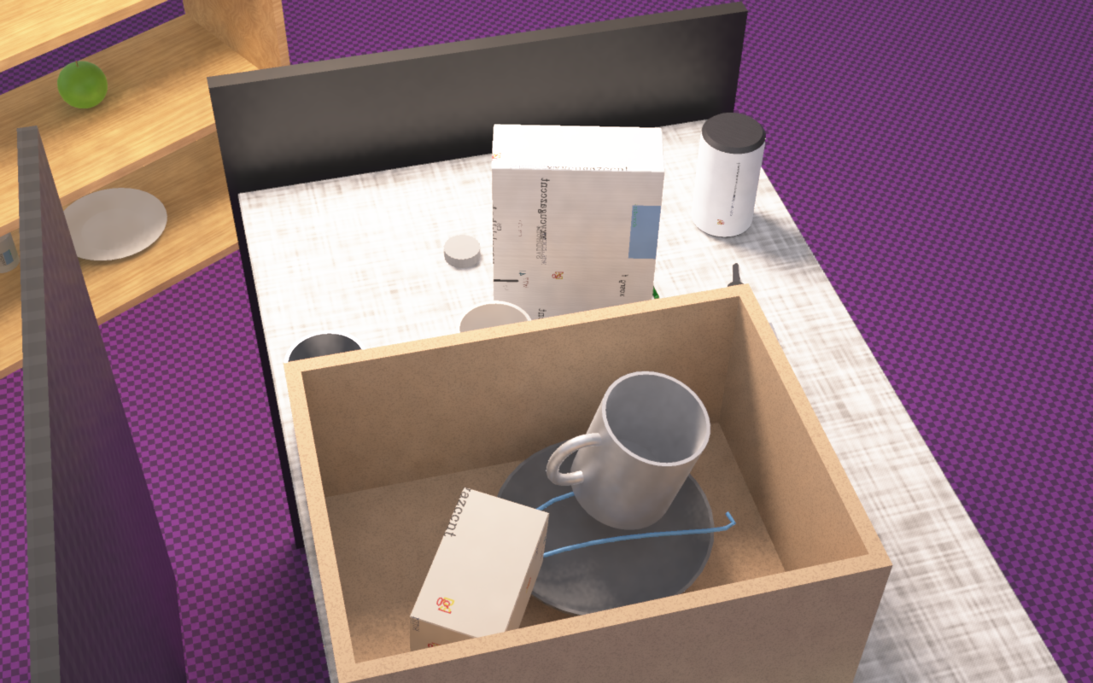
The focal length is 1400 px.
1. Okay, point column 540, row 384 versus the cap @ column 462, row 251: which one's closer to the camera?
point column 540, row 384
2. Okay, the can @ column 727, row 174 versus point column 399, row 515: which one's closer to the camera?
point column 399, row 515
3. Okay, point column 336, row 172 versus point column 610, row 345: which one's closer to the camera?
point column 610, row 345
4. Okay, point column 710, row 634 versus the box @ column 575, row 216: which one's closer to the camera?
point column 710, row 634
5. Along the viewing direction, how far away is point column 723, row 581?
about 3.9 ft
6. what is distance of point column 475, row 411 to the camera
about 4.0 ft
7. Report the point-to-point distance between the can @ column 727, row 174 and the box @ column 575, row 216.
about 0.8 ft
